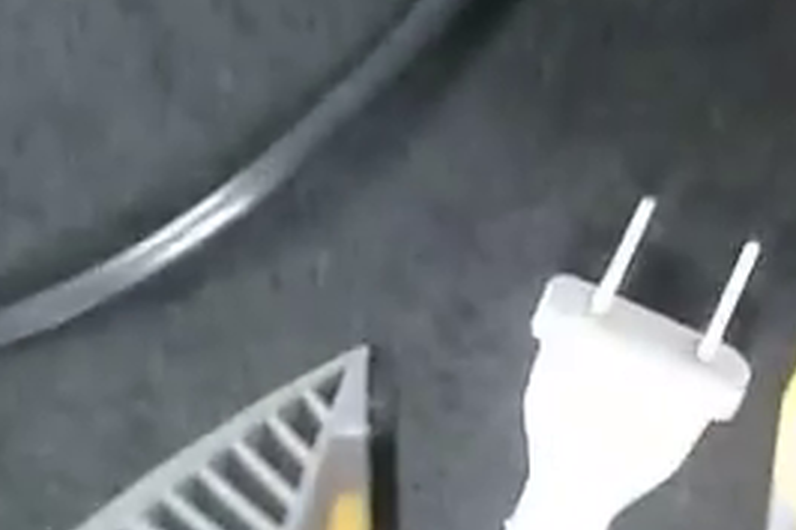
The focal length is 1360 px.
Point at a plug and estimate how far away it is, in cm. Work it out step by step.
Pixel: (623, 381)
Opposite edges: (525, 398), (705, 430)
Size in pixels = √((705 − 525)² + (430 − 398)²) = 183 px
Real size ≈ 2.0 cm
Distance = focal length × real size ÷ size in pixels = 1360 × 2.0 ÷ 183 = 14.9 cm
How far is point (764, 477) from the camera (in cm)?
16.0
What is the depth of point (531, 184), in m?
0.160
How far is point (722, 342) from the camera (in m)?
0.158
